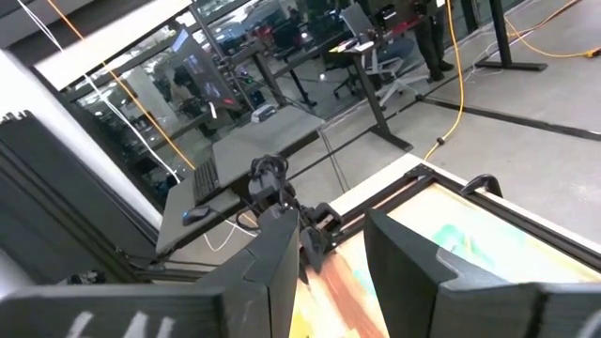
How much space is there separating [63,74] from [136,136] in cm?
97.8

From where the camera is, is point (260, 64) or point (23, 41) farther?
point (23, 41)

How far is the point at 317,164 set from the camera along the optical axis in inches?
125.94

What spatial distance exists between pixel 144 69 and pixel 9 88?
120.0 centimetres

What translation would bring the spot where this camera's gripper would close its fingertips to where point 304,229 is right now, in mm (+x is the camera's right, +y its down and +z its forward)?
(-14, 92, 450)

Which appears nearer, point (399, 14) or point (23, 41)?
point (399, 14)

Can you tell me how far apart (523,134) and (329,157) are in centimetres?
171.1

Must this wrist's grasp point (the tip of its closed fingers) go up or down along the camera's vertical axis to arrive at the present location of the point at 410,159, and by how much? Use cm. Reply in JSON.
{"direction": "up", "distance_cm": 5.1}

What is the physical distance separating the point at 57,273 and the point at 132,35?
254.9cm

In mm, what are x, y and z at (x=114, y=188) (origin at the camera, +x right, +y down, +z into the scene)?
(-2106, 204, 3297)

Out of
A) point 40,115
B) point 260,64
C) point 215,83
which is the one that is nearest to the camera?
point 215,83

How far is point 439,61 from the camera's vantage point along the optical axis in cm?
339.4

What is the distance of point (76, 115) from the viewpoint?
330.3 centimetres

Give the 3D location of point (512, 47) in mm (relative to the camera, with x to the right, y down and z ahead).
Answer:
(2213, -1316, 3242)

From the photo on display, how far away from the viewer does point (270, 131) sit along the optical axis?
1.396 meters

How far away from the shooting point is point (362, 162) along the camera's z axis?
2830 mm

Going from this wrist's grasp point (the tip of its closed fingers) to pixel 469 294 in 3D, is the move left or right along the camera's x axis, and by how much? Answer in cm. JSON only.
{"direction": "right", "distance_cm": 1.6}

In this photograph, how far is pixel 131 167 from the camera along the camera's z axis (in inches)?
138.34

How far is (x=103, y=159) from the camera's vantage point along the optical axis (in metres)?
3.318

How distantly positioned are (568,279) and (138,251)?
3302 mm

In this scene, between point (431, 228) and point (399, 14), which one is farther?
point (399, 14)

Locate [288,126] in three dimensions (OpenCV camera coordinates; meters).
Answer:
(-0.079, -0.190, 1.340)

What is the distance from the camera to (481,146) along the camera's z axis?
218.9 cm

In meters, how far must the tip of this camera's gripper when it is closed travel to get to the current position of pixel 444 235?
0.623

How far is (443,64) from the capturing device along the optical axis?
3.443 meters

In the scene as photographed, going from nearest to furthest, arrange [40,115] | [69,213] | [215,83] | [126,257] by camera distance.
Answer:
1. [69,213]
2. [126,257]
3. [215,83]
4. [40,115]

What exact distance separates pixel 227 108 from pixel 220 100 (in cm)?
5.2
